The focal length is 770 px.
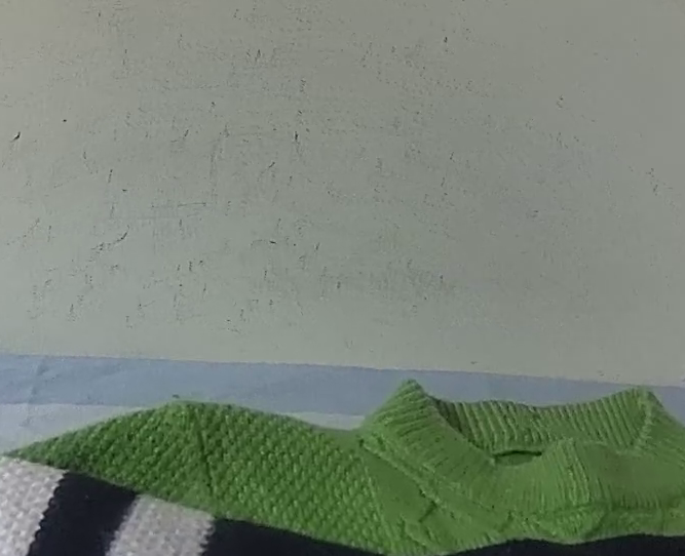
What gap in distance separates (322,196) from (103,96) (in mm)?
115

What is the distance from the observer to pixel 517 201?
395 mm

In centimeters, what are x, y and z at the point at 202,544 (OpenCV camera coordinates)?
(-3.5, 6.8, 18.4)

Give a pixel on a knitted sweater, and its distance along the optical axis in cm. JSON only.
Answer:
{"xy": [510, 470], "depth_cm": 27.4}

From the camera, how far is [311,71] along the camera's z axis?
0.353 m

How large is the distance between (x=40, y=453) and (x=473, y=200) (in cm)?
25.6

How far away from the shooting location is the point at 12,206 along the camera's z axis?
0.340 meters

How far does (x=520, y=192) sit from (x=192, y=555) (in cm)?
27.7

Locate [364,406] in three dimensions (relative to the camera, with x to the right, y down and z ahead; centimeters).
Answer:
(1.0, 5.7, 33.9)

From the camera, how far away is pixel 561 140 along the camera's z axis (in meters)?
0.390

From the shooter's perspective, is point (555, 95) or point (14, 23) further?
point (555, 95)

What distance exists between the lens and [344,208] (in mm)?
377

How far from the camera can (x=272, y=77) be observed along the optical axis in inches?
13.78

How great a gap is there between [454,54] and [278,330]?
6.55 inches

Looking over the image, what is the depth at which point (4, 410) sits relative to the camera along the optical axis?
0.296 m

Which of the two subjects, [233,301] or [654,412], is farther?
[233,301]

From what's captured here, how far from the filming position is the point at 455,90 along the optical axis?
1.216ft

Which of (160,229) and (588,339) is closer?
(160,229)
